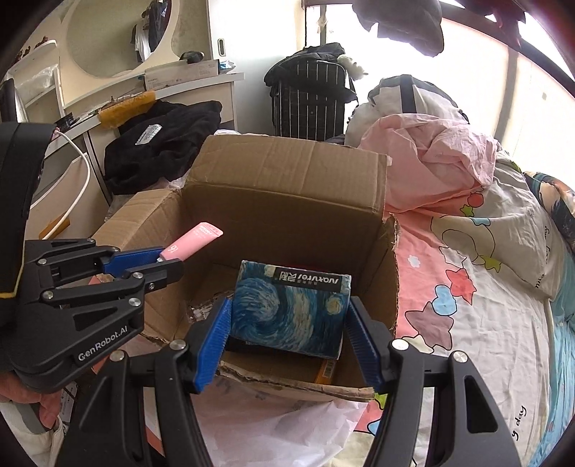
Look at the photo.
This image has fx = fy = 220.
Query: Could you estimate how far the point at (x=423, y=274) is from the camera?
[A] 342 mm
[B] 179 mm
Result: [A]
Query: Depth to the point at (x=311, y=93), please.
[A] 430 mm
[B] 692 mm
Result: [B]
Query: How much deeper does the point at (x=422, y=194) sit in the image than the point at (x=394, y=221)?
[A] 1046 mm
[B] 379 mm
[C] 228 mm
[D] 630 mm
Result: [C]
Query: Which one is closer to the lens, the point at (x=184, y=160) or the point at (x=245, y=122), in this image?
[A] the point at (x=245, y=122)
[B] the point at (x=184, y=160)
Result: [B]
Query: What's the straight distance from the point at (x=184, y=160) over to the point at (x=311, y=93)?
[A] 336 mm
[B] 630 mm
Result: [B]
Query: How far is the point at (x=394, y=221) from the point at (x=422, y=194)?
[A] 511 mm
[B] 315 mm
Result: [B]
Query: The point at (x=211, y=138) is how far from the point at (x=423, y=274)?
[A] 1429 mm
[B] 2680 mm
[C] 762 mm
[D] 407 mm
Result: [D]
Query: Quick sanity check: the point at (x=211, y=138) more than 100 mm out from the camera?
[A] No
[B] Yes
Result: [B]
